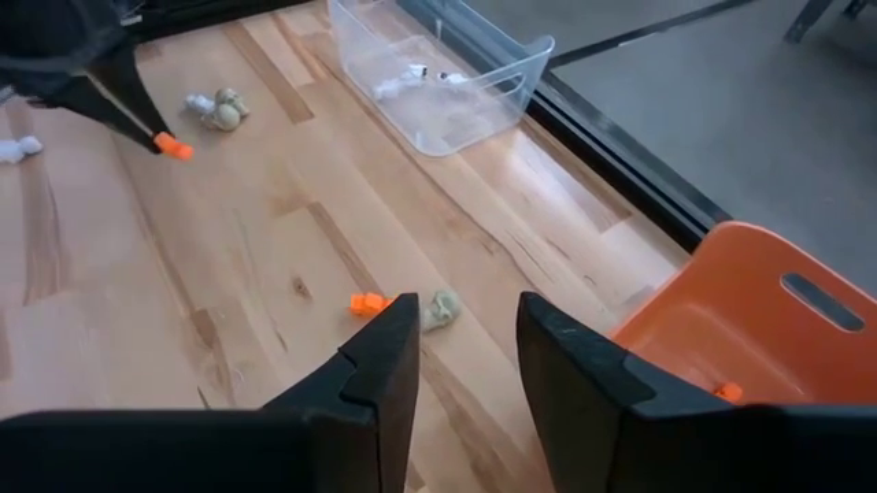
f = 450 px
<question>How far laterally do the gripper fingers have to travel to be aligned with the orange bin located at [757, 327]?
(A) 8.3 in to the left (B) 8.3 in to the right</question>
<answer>B</answer>
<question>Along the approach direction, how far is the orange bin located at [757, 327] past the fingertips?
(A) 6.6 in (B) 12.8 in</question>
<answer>A</answer>
